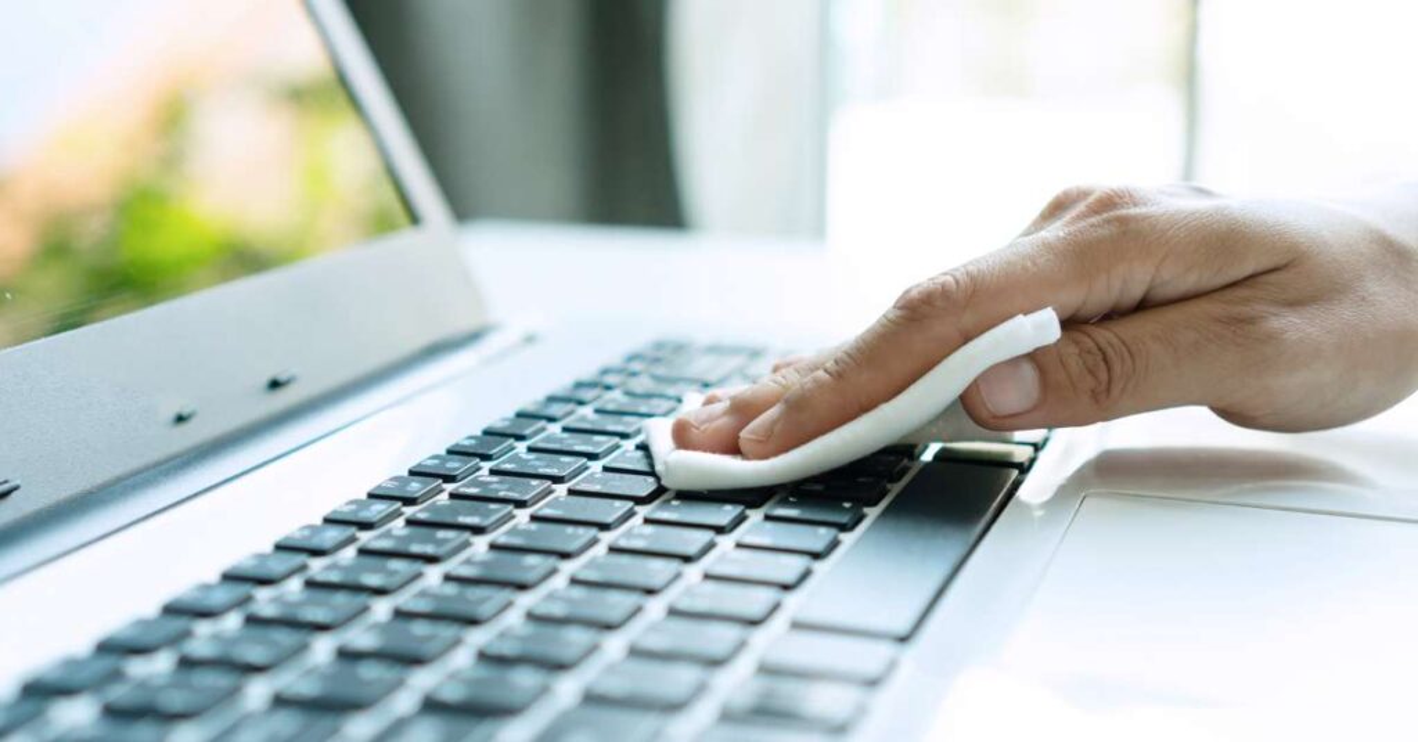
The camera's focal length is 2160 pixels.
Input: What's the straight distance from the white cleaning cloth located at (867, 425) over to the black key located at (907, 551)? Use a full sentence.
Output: Between the white cleaning cloth located at (867, 425) and the black key located at (907, 551), the distance is 0.046 metres.
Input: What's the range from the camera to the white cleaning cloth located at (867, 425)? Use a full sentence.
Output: The white cleaning cloth located at (867, 425) is at a depth of 0.438 metres.
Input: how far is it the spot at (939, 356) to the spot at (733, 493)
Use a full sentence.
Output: In the real scene, the spot at (939, 356) and the spot at (733, 493) are separated by 0.054 metres, point to point.
